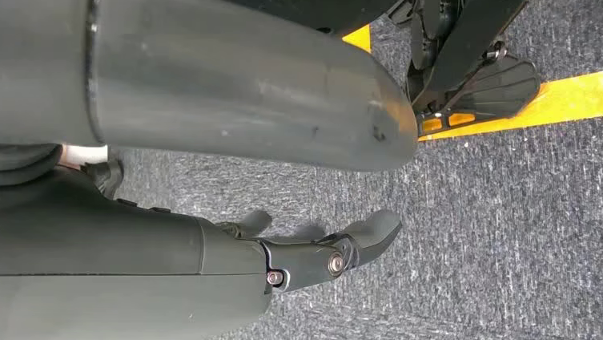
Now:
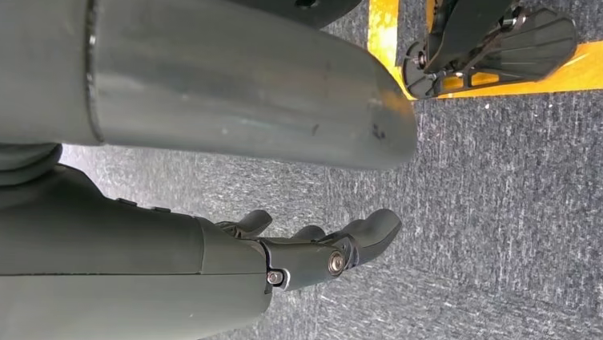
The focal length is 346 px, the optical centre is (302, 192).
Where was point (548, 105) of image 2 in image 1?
[524, 139]
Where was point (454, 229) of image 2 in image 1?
[451, 269]
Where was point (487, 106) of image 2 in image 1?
[466, 144]
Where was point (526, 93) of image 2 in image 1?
[501, 129]
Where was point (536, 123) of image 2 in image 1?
[516, 157]
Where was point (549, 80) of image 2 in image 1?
[521, 116]
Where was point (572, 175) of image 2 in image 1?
[558, 202]
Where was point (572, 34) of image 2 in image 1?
[534, 75]
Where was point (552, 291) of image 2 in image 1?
[561, 324]
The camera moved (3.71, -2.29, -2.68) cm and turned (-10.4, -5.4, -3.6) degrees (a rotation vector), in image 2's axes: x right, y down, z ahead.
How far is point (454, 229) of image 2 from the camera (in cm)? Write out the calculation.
Match in image 1: (451, 269)
Lens distortion: small
With the camera's turn undone = (451, 269) rotated by (10.4, 5.4, 3.6) degrees = (483, 217)
Disparity in x = 483 - 454 = 29 px
Pixels from centre = 483 - 302 = 181 px
Depth = (focal length · move right - pixels from centre · move ahead) / disparity = (346 · 3.71 - 181 · (-2.68)) / 29 = (1283.66 - (-485.08)) / 29 = 1768.74 / 29 = 61.0 cm
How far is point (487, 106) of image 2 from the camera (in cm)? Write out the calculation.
Match in image 1: (466, 144)
Lens distortion: small
With the camera's turn undone = (466, 144) rotated by (10.4, 5.4, 3.6) degrees = (521, 86)
Disparity in x = 521 - 487 = 34 px
Pixels from centre = 521 - 302 = 219 px
Depth = (focal length · move right - pixels from centre · move ahead) / disparity = (346 · 3.71 - 219 · (-2.68)) / 34 = (1283.66 - (-586.92)) / 34 = 1870.58 / 34 = 55.0 cm
